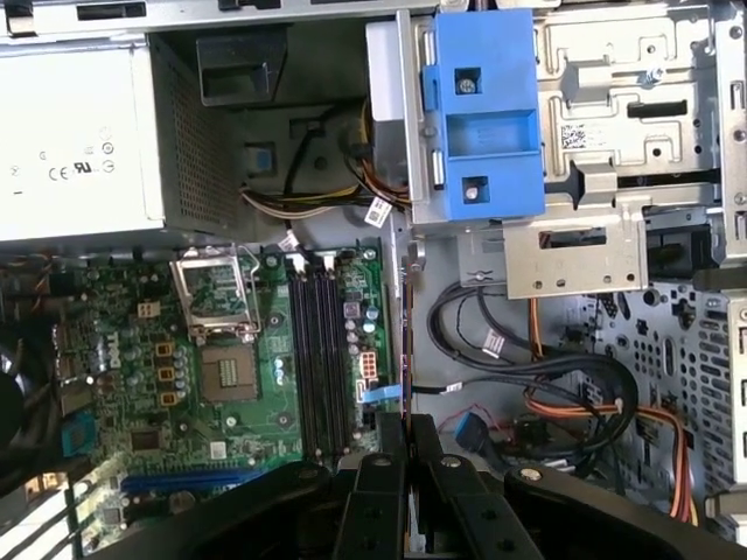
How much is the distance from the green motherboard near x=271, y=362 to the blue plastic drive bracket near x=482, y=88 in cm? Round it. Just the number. 24
